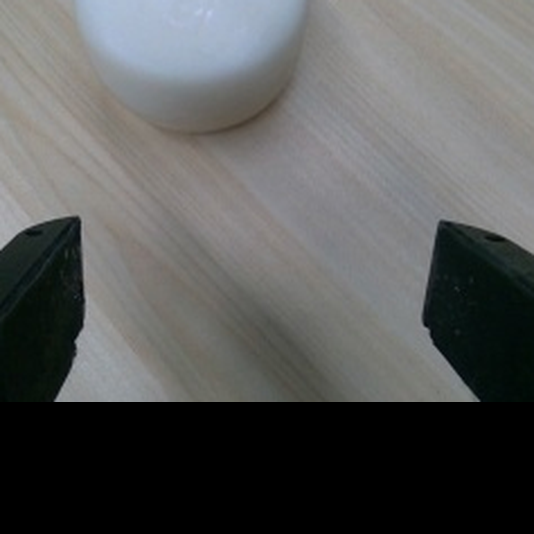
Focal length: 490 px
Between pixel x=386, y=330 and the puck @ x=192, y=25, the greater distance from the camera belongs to pixel x=386, y=330.
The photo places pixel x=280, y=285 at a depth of 14.8 cm.
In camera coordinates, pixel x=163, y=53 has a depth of 12.1 cm.
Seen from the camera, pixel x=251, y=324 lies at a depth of 14.4 cm.
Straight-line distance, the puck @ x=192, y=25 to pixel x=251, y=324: 8.4 cm.
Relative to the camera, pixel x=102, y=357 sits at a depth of 13.8 cm.
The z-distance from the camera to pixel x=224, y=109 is 13.2 cm.
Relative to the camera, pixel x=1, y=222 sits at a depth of 14.3 cm.
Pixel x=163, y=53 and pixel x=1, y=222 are 7.5 cm apart.
